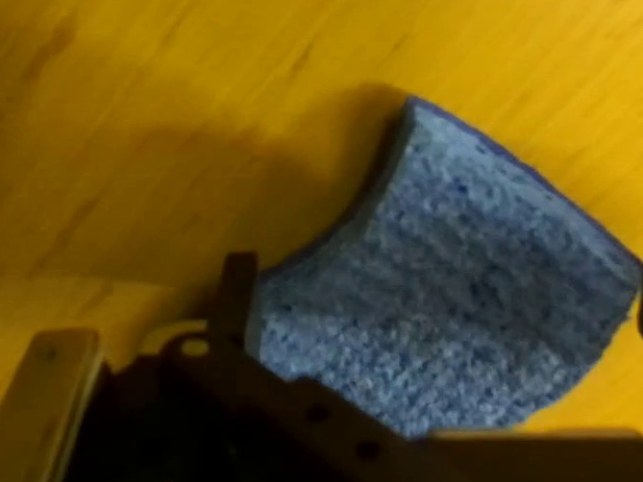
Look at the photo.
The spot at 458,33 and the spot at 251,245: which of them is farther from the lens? The spot at 251,245 is more distant.
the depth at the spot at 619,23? Depth: 0.146 m.
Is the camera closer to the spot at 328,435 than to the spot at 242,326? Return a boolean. True
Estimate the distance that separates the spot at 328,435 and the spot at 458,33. They're about 0.092 m apart.
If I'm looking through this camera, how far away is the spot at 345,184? About 0.162 m.
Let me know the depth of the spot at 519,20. Somewhere near 0.145 m.
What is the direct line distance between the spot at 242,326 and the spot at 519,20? Just about 0.085 m.
